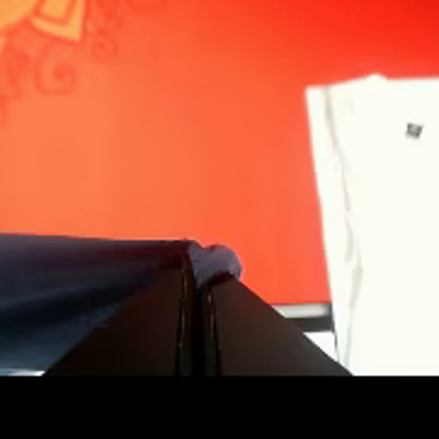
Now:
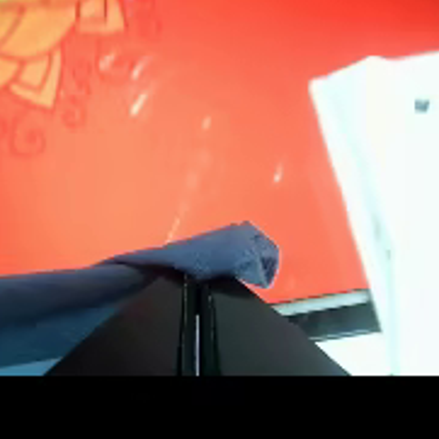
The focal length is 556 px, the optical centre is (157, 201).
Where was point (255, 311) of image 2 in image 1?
on the gripper
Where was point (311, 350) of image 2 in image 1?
on the gripper
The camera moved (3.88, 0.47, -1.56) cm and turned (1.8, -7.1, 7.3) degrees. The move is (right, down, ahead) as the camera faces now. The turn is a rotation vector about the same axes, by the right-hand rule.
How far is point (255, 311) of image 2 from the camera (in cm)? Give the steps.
Match in image 1: it moves with the camera, so can't triangulate
Depth ≈ 13.3 cm
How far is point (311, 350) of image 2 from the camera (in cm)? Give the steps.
Match in image 1: it moves with the camera, so can't triangulate
Depth ≈ 11.1 cm
